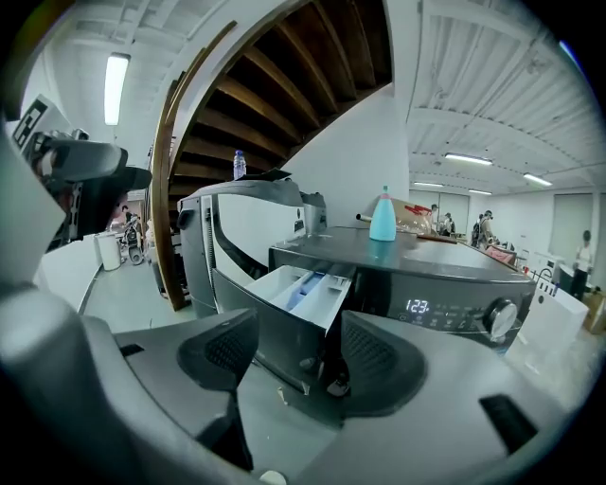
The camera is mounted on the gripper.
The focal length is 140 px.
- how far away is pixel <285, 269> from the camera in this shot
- Pixel <285, 269> sits 0.326 m from the camera.
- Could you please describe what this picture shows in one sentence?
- A wide-angle view from a robot's gripper shows a dark appliance with a pulled-out compartment, a bottle standing on top, a wooden staircase behind it, and people in the background of a bright workshop-like room.
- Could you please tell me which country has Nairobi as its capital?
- Kenya
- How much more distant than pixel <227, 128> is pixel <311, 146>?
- Compared with pixel <227, 128>, pixel <311, 146> is farther from the lens by 0.644 m.
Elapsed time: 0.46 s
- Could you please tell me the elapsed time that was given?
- The elapsed time given is 0.46 s.
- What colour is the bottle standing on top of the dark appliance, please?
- Light blue or turquoise
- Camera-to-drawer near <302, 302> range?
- Seen from the camera, the drawer near <302, 302> lies at a depth of 0.216 m.
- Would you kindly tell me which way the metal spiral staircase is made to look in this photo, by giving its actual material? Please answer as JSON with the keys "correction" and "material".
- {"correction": "The staircase does not look like metal; it appears to be wooden.", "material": "wood"}
